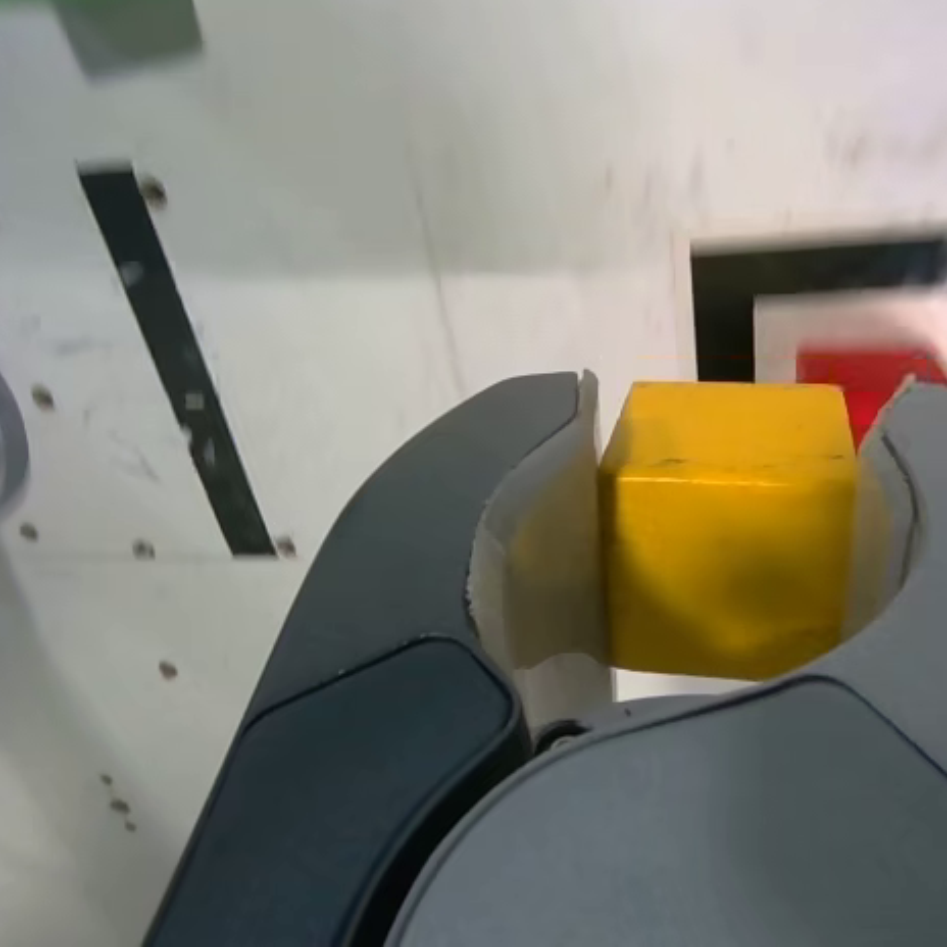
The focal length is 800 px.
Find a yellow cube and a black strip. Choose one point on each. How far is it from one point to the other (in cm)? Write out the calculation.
Yellow cube: pixel (719, 619), depth ~ 11.7 cm
Black strip: pixel (113, 192), depth ~ 25.2 cm
Gap in the image plane ~ 20.3 cm
Depth gap = 25.2 - 11.7 = 13.5 cm
Straight-line distance = sqrt(gap in the image plane**2 + depth gap**2) = sqrt(20.3**2 + 13.5**2) = 24.4 cm
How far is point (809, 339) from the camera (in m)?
0.243
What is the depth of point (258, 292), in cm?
26.2
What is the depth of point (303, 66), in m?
0.226
